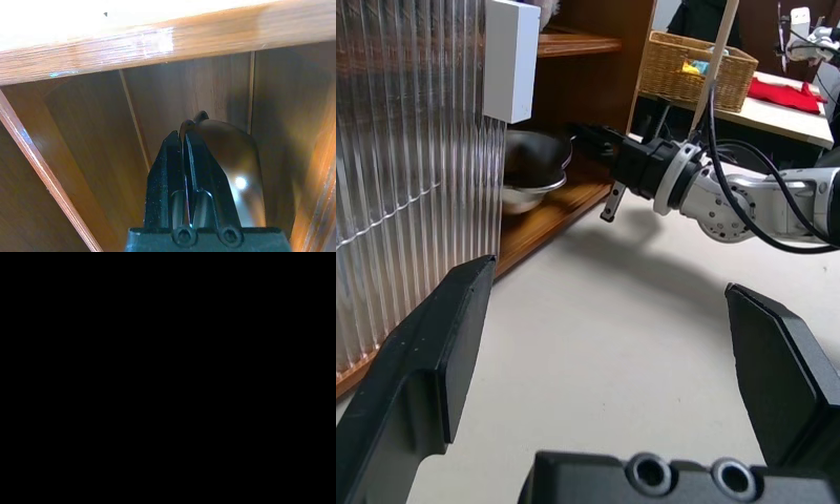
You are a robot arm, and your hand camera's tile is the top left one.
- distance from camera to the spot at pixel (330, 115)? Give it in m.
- 0.094 meters
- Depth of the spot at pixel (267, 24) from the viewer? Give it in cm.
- 6.6 centimeters
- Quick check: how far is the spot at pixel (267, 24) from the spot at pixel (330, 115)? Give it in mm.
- 58 millimeters
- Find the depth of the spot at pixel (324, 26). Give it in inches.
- 2.6 inches
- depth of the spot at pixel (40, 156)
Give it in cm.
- 12.3 centimeters
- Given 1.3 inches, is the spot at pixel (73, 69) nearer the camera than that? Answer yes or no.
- no
